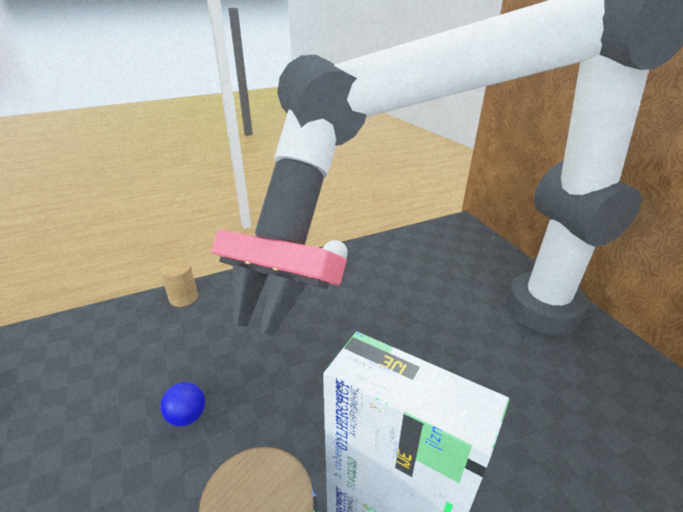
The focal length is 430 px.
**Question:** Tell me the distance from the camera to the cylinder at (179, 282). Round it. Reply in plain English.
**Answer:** The scene depth at the cylinder at (179, 282) is 0.53 meters.

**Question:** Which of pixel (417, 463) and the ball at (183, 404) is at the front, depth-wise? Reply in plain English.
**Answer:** Comparing how far pixel (417, 463) and the ball at (183, 404) are from the camera, the nearer is pixel (417, 463).

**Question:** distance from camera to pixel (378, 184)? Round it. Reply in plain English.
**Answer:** From the viewpoint of this photo, pixel (378, 184) is 2.85 meters away.

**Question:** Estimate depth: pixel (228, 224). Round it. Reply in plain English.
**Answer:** Pixel (228, 224) sits 2.43 meters from the camera.

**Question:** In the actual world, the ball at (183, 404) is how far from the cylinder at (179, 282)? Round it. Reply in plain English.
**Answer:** Taking depth into account, the ball at (183, 404) and the cylinder at (179, 282) are 0.18 meters apart.

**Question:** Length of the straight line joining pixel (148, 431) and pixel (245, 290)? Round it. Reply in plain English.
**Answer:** The distance separating pixel (148, 431) and pixel (245, 290) is roughly 0.17 meters.

